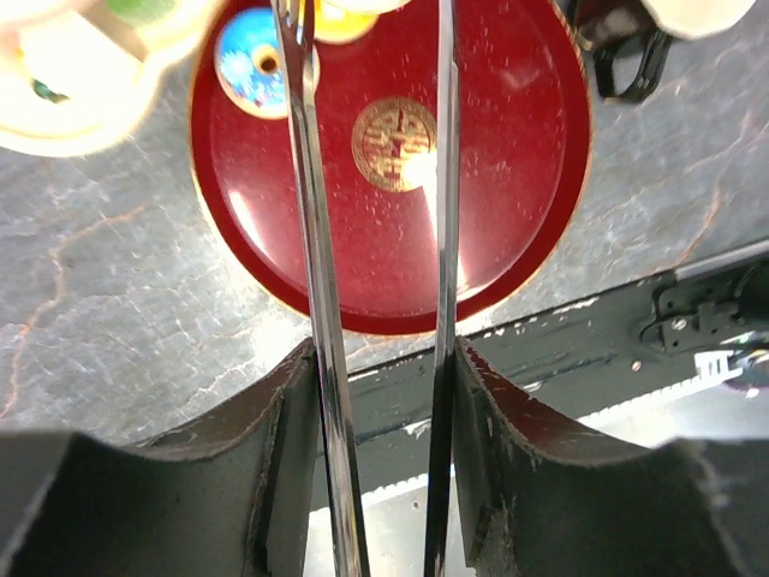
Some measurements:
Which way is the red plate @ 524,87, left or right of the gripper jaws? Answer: Right.
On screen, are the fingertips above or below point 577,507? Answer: In the image, the fingertips are above point 577,507.
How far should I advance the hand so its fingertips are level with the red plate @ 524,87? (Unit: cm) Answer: 28.0 cm or so.
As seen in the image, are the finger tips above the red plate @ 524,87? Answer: No.
